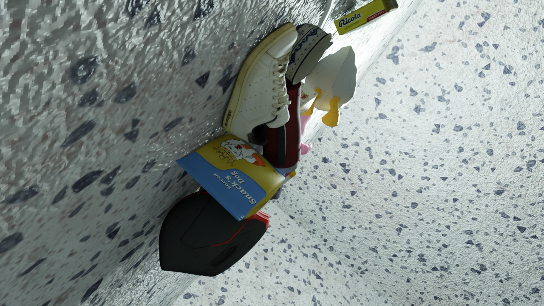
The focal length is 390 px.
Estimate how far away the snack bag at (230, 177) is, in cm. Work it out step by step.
Edges: (204, 145), (265, 203)
True size across the line of sight ≈ 16.5 cm
Size in pixels = √((265 − 204)² + (203 − 145)²) = 84 px
Depth = focal length × true size ÷ size in pixels = 390 × 16.5 ÷ 84 = 76.6 cm
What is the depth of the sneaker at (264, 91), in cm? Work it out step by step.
Edges: (289, 22), (248, 142)
True size across the line of sight ≈ 21.6 cm
Size in pixels = √((289 − 248)² + (142 − 22)²) = 127 px
Depth = focal length × true size ÷ size in pixels = 390 × 21.6 ÷ 127 = 66.3 cm
